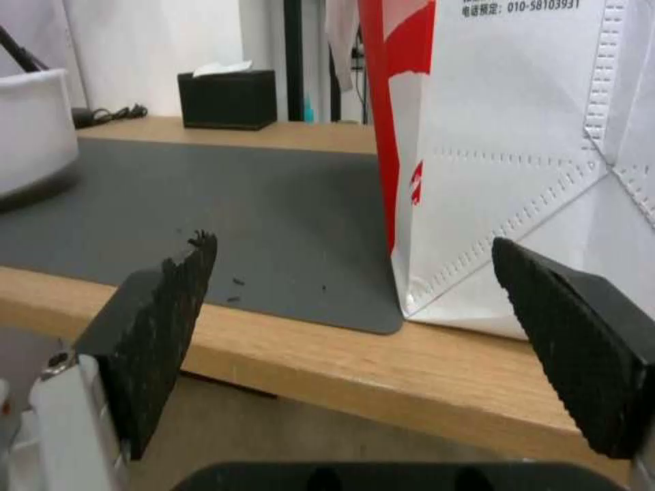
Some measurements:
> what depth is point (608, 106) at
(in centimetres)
Around 19.1cm.
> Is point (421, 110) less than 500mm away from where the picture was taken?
Yes
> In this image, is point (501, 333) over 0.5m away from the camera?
No
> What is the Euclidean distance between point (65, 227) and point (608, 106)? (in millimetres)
Looks like 524mm.
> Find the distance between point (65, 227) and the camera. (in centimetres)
39.5cm from the camera.
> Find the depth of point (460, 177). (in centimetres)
Depth: 23.2cm.
